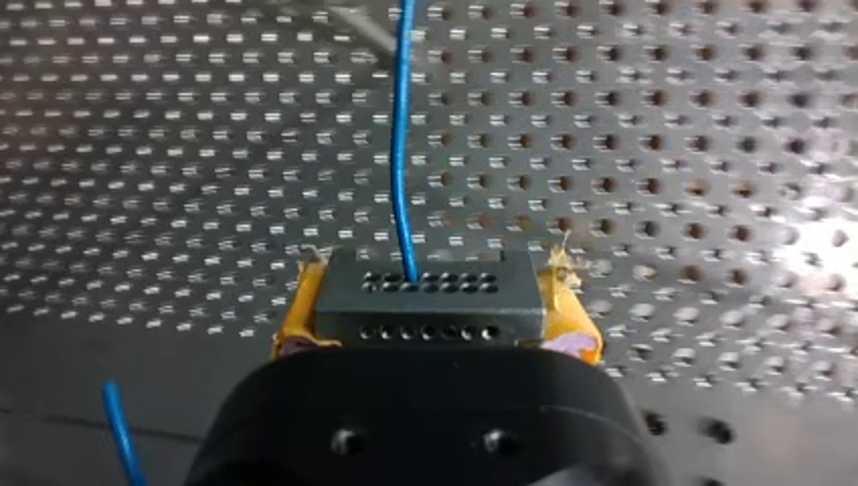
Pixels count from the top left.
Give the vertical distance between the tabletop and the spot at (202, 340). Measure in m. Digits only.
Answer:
0.000
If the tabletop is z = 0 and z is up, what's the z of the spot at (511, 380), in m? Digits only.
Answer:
0.224
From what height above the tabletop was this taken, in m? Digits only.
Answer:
0.301
